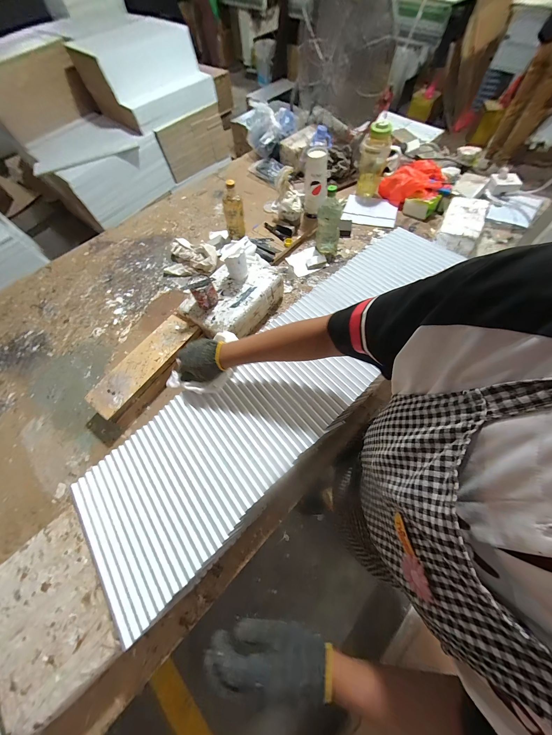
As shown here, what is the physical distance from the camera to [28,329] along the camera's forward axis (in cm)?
81.0

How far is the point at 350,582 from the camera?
1092 millimetres

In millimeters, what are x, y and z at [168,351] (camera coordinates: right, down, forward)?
(-298, -45, 671)

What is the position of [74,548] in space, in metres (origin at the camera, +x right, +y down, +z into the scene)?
(-0.371, 0.334, 0.445)

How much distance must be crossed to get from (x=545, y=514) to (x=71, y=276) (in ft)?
4.14

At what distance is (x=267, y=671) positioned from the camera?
30.2cm

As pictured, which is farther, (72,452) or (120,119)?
(120,119)

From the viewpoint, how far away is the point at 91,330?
807mm

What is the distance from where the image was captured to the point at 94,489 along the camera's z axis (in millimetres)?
490

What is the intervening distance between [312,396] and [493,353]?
36.0cm

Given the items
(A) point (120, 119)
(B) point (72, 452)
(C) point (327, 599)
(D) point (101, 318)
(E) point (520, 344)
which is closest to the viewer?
(E) point (520, 344)

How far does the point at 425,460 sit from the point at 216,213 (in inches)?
45.84

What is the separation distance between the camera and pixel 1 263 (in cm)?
144.2

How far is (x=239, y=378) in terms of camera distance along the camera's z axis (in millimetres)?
575

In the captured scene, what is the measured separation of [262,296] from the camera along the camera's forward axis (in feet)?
2.33

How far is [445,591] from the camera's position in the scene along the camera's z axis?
228mm

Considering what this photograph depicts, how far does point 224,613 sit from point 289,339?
1.23m

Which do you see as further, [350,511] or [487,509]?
[350,511]

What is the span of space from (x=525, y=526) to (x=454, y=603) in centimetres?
12.1

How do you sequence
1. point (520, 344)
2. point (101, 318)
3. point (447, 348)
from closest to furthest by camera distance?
point (520, 344) → point (447, 348) → point (101, 318)

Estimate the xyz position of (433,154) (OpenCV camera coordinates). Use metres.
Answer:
(0.683, -0.928, 1.052)

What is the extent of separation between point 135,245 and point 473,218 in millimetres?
1199

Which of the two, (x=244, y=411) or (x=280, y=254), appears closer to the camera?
(x=244, y=411)
